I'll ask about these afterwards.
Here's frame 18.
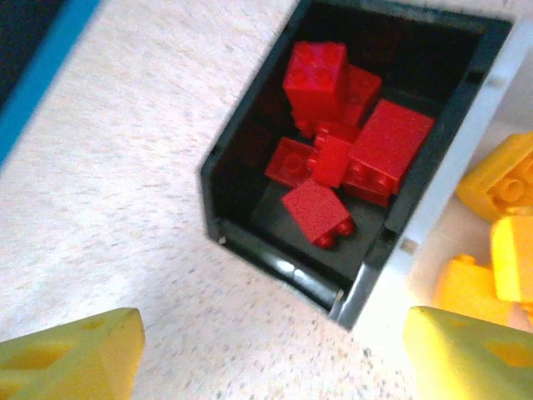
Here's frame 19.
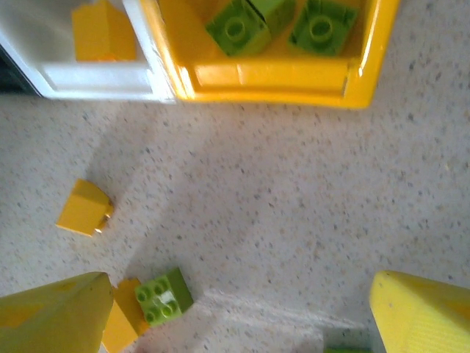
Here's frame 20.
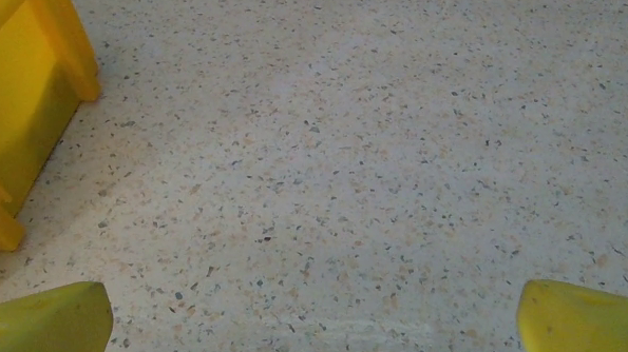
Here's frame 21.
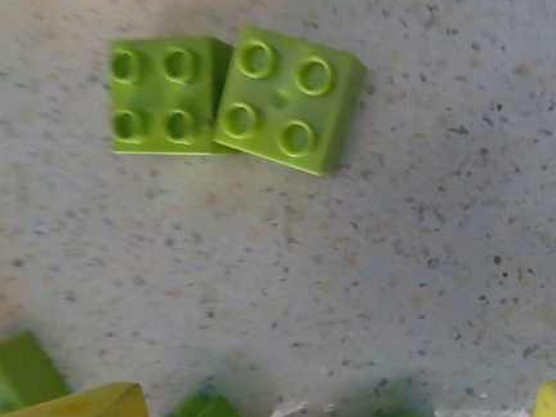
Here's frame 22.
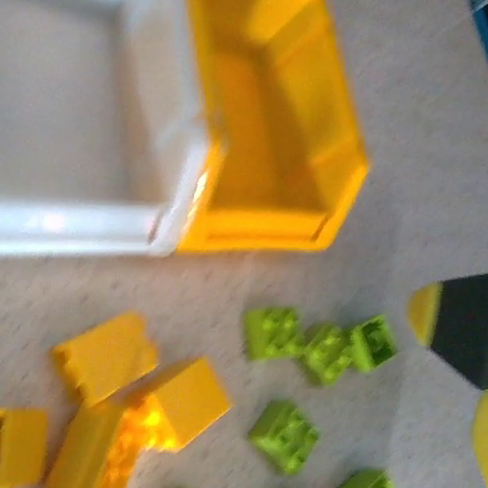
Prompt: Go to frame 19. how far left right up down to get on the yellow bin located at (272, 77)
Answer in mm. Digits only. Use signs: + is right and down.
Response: (19, -52)

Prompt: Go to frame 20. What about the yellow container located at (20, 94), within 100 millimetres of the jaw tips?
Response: no

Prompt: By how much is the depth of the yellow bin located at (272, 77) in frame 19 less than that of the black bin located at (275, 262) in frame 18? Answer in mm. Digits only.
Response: 49

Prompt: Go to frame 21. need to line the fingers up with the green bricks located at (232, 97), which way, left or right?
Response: left

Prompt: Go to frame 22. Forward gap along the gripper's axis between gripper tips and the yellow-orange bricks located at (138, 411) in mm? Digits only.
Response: 108

